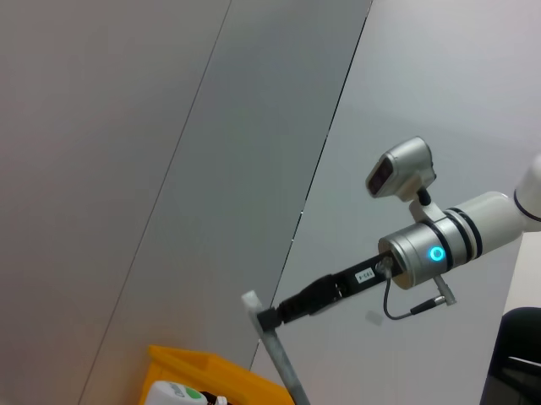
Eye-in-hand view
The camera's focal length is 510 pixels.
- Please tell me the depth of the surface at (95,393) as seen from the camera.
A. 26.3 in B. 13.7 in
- A
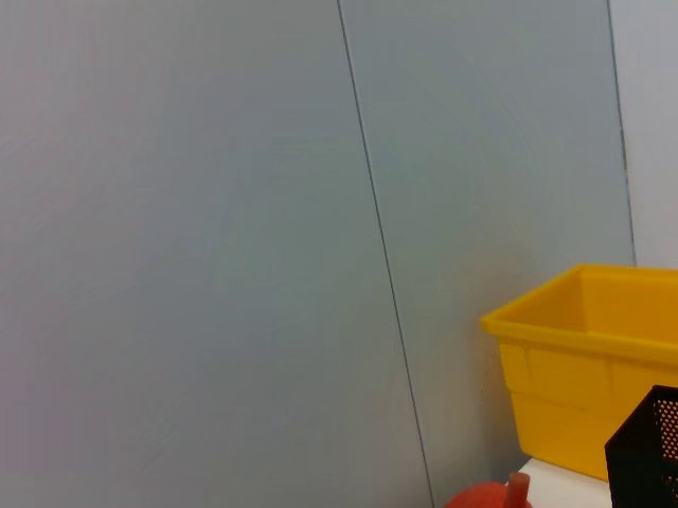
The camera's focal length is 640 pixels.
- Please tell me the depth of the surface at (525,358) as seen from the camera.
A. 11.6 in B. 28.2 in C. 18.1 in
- C
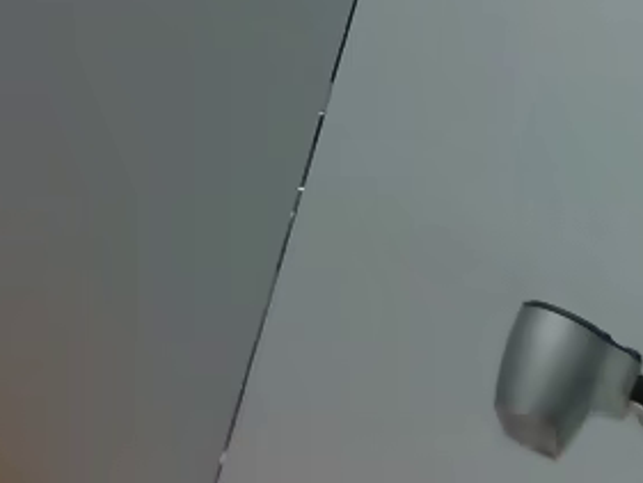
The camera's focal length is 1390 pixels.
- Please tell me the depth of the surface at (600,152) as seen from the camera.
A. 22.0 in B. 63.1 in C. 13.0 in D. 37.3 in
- D
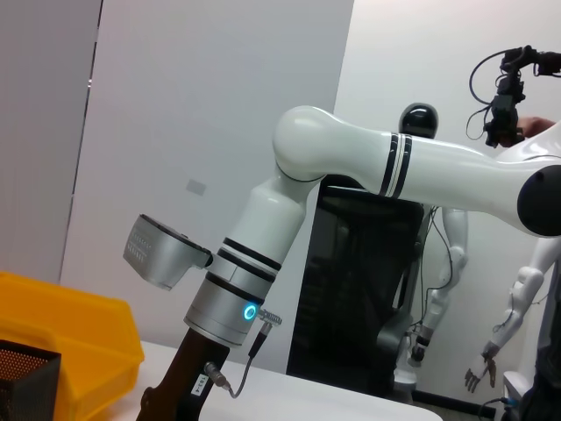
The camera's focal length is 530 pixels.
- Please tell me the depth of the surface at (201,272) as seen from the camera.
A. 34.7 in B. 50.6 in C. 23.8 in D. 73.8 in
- A
